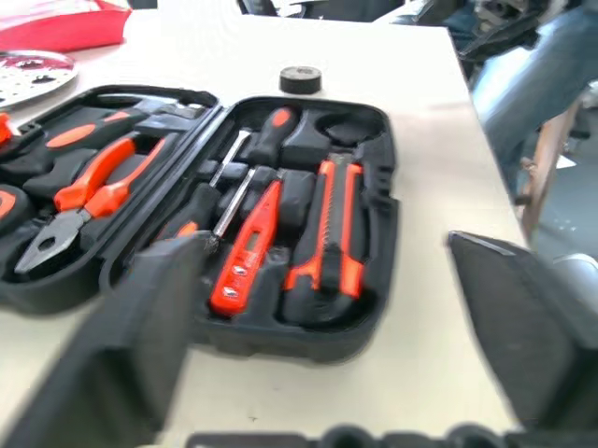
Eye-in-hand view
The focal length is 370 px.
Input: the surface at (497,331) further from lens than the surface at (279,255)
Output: Nope
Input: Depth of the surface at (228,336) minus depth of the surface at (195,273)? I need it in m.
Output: Approximately 0.061 meters
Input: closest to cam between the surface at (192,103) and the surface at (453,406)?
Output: The surface at (453,406)
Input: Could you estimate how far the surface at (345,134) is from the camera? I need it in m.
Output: Approximately 0.308 meters
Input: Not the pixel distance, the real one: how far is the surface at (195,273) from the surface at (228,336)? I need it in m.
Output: Approximately 0.070 meters
